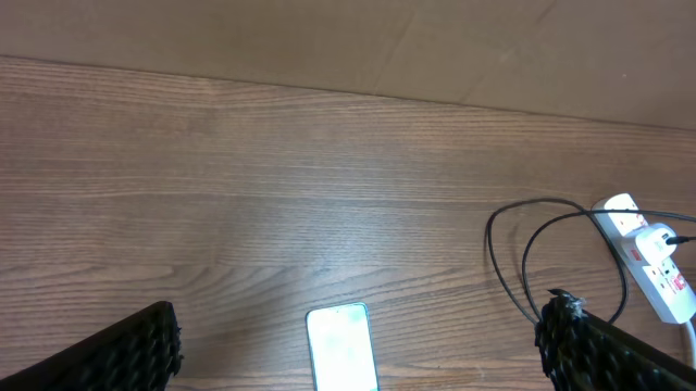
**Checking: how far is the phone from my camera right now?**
Looks like 422 mm.

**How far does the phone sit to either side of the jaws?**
From here, 6 mm to the left.

